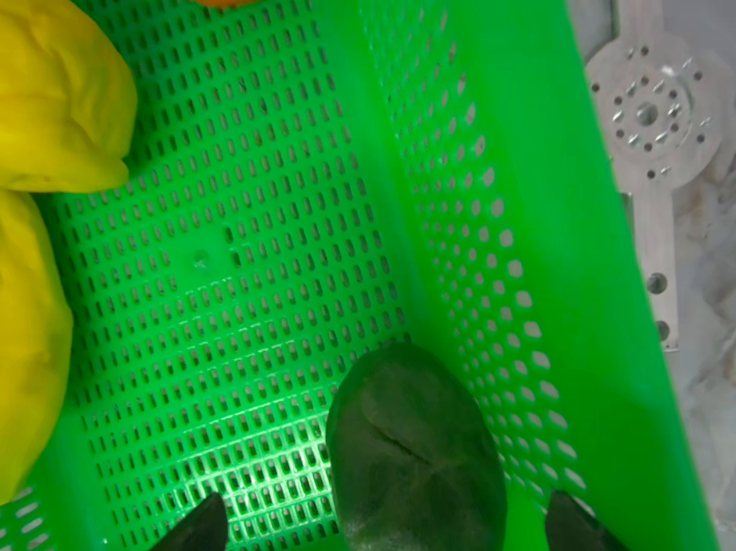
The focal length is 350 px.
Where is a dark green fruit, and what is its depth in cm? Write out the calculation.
Position in the image: (417, 475)
Edges: (334, 500), (495, 451)
Span in pixels = sqrt((495 - 334)^2 + (500 - 451)^2) = 168 px
Real span ≈ 5.5 cm
Distance from the camera = focal length * real span / span in pixels = 350 * 5.5 / 168 = 11.5 cm
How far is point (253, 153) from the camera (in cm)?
15.6
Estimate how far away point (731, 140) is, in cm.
15.5
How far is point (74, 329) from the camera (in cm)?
16.5
